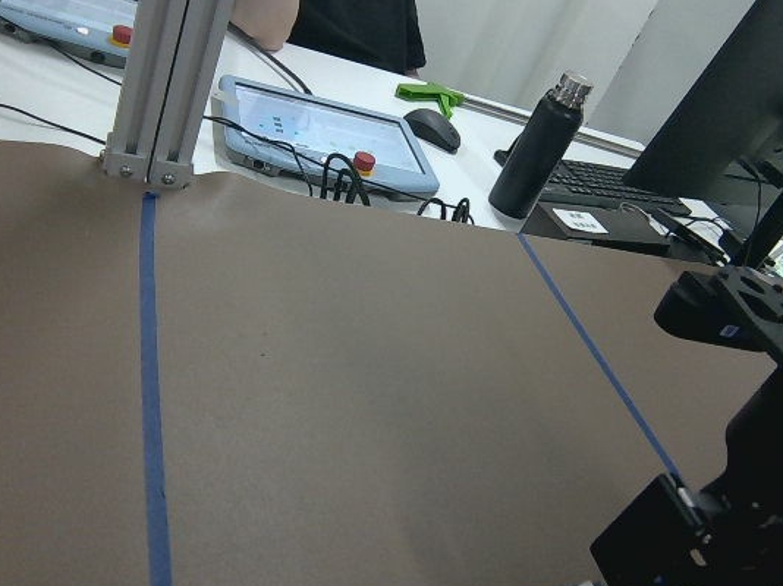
- Figure out the length of the black bottle near x=556, y=119. Use centimetres.
- 23.1 cm
